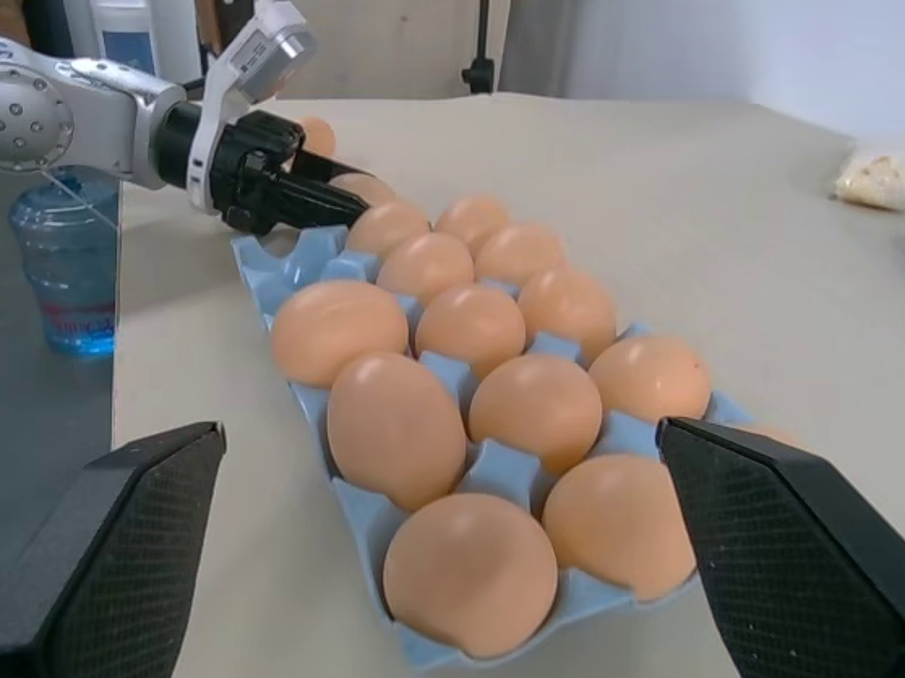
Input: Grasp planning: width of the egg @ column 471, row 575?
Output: about 0.042 m
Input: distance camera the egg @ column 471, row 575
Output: about 0.150 m
